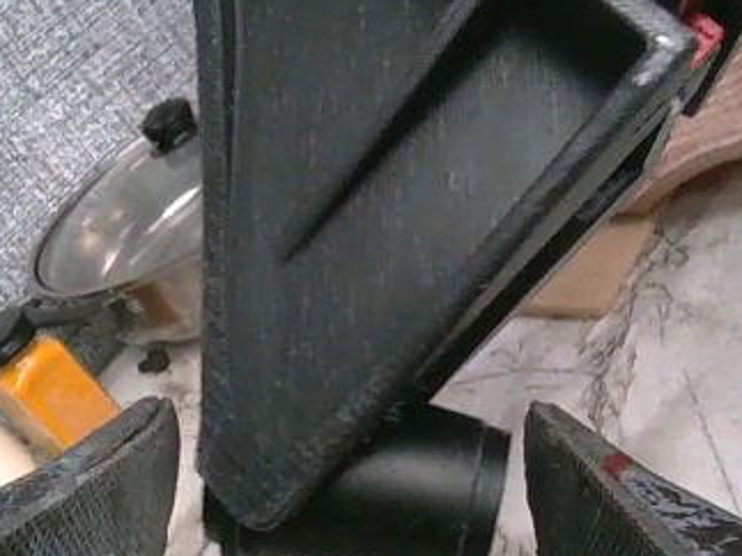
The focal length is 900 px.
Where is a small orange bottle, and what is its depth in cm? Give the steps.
Location: (53, 400)
Edge pixels: (3, 410), (68, 352)
Size in the image = sqrt((68 - 3)^2 + (410 - 352)^2) = 87 px
Physical size ≈ 4.7 cm
Distance = focal length * physical size / size in the image = 900 * 4.7 / 87 = 48.6 cm
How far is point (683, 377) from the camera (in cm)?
37.1
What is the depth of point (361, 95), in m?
0.117
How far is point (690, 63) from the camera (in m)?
0.099
